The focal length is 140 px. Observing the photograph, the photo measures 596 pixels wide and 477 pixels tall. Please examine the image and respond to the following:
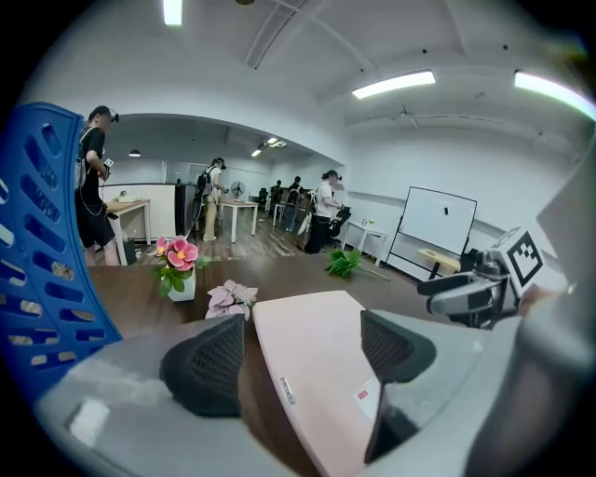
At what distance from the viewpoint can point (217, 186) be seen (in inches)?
78.98

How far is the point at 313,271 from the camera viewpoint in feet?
1.680

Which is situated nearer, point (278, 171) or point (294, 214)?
point (294, 214)

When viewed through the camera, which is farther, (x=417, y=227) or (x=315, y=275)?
(x=417, y=227)

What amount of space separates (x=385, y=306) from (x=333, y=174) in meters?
2.288

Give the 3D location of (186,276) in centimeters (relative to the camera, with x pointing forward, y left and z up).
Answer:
(21.3, 21.5, -6.1)

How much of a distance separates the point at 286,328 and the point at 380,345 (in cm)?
18.0

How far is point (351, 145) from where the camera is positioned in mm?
3113

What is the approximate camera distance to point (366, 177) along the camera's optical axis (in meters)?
2.903

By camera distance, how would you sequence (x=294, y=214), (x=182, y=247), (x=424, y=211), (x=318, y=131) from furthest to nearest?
(x=294, y=214), (x=318, y=131), (x=424, y=211), (x=182, y=247)

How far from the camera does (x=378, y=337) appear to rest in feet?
0.228

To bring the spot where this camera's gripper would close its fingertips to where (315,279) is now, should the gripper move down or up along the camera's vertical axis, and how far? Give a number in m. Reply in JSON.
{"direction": "down", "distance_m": 0.069}

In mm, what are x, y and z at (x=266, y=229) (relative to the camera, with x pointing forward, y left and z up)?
(3781, 995, 379)

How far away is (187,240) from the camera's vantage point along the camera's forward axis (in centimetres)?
206.4

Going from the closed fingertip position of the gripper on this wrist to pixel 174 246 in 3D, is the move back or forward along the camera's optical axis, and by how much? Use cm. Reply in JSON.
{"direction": "forward", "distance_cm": 9.2}

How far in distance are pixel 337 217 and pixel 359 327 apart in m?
3.275

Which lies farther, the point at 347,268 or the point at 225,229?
the point at 225,229

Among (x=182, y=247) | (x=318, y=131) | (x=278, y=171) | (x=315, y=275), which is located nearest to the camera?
(x=182, y=247)

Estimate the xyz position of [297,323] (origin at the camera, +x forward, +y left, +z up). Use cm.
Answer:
(22.5, 1.0, -14.0)

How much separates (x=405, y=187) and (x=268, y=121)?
2.818m

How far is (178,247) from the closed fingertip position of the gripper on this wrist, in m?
0.261

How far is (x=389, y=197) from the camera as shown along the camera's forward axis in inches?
100.77

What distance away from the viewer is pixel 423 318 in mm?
326

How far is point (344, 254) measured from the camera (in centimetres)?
54.7

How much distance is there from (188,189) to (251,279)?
2642mm

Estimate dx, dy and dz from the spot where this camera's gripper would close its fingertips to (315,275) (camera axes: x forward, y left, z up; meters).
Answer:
(0.377, -0.035, -0.059)

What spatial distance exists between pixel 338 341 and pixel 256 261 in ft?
1.255
